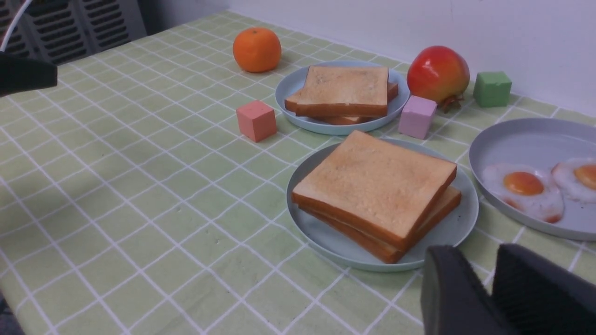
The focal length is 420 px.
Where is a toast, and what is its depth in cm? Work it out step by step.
Location: (377, 184)
Edges: (322, 161), (430, 207)
Span in pixels = √((430 − 322)² + (207 − 161)²) = 117 px
True span ≈ 11.4 cm
Depth = focal length × true span / span in pixels = 420 × 11.4 / 117 = 40.9 cm
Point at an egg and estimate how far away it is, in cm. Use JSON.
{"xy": [520, 184], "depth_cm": 42.8}
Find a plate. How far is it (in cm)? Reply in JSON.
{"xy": [290, 84], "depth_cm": 63.1}
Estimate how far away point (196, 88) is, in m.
0.66
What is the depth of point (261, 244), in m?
0.40
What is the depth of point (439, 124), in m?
0.54
